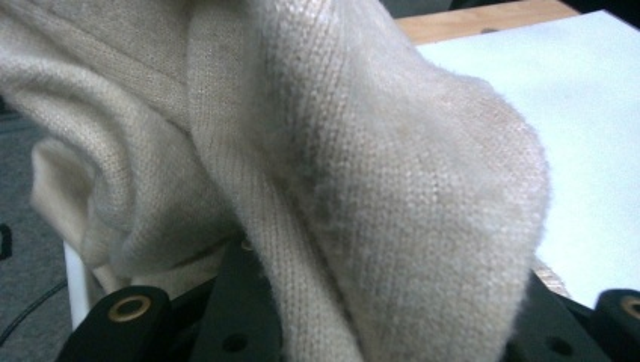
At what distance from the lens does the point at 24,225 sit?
93.2 cm

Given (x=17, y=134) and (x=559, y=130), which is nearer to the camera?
(x=559, y=130)

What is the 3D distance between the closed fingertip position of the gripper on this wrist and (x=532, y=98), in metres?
0.398

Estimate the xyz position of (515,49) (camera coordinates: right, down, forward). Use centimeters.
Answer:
(28.0, -19.0, 46.6)

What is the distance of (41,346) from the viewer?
775 mm

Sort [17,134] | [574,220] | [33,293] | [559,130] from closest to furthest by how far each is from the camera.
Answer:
[574,220], [559,130], [33,293], [17,134]

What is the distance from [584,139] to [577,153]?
3.0 centimetres

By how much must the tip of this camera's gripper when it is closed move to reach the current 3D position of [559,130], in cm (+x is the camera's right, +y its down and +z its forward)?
(26.4, -6.6, 25.9)

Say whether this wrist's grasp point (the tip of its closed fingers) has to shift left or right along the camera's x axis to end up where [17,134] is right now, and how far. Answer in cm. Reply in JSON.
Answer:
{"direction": "left", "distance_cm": 103.9}

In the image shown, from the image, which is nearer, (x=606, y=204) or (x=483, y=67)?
(x=606, y=204)

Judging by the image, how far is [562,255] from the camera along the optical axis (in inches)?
10.87

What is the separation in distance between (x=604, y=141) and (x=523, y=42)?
0.192 meters

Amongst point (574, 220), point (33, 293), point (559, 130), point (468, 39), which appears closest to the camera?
point (574, 220)

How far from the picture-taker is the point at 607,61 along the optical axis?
18.77 inches

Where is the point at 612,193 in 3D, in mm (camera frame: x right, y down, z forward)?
(292, 13, 325)

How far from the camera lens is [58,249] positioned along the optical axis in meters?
0.903

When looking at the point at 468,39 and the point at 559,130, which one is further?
the point at 468,39

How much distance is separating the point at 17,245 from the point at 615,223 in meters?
1.269

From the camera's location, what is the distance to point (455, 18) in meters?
0.511

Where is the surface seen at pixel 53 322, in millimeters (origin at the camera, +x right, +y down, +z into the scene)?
(-660, 348, 804)

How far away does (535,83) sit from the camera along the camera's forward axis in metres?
0.421

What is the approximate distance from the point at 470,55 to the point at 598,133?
0.179 metres

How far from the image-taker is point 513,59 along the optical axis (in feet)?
1.475

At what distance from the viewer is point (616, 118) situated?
400 millimetres

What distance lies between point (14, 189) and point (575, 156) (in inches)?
53.91

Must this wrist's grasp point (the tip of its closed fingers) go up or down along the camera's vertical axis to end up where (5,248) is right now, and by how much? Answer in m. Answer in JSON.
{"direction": "down", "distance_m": 0.175}

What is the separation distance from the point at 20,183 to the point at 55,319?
1.555 feet
